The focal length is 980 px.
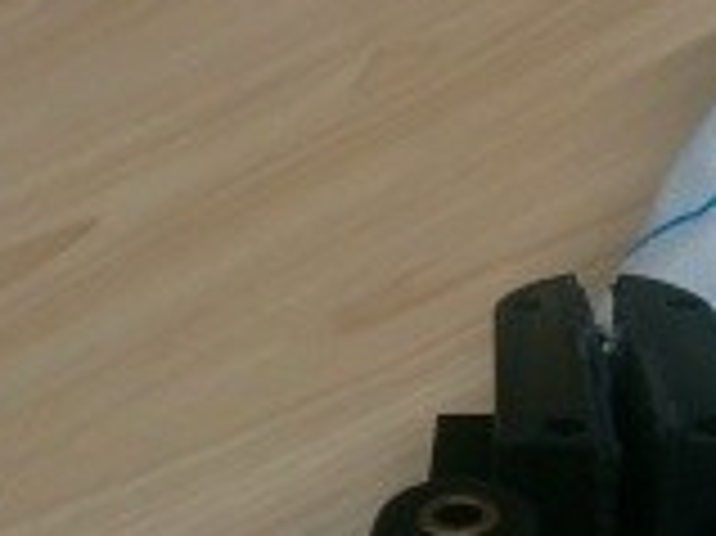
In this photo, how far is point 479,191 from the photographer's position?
0.656ft

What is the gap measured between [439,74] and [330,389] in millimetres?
81

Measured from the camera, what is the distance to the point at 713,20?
0.212 m

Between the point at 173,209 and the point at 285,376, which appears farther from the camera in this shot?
the point at 173,209

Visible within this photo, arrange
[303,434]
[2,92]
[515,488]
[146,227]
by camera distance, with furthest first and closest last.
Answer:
[2,92] → [146,227] → [303,434] → [515,488]

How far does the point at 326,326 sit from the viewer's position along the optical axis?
190 millimetres

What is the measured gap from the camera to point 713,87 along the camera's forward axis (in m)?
0.201

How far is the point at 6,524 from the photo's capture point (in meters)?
0.181

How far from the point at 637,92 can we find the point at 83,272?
0.122m

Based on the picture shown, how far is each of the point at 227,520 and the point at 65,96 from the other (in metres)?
0.122

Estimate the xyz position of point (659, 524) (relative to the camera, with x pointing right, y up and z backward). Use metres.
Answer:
(0.024, -0.021, -0.075)

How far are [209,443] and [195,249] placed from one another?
0.149 feet

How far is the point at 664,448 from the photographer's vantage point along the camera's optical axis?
0.246 ft

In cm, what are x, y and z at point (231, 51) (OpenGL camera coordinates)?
(-2.9, 5.1, -24.3)

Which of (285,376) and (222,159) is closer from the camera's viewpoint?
(285,376)

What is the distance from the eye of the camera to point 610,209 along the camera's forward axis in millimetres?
189

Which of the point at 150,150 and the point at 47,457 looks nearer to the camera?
the point at 47,457

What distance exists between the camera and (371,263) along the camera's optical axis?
0.642 ft

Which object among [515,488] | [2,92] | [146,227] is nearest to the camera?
[515,488]

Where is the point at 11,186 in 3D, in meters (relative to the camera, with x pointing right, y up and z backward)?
(-0.076, 0.017, -0.232)

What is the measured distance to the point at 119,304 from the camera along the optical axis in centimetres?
20.5

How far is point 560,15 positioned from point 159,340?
0.375ft

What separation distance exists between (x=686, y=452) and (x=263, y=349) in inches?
4.87
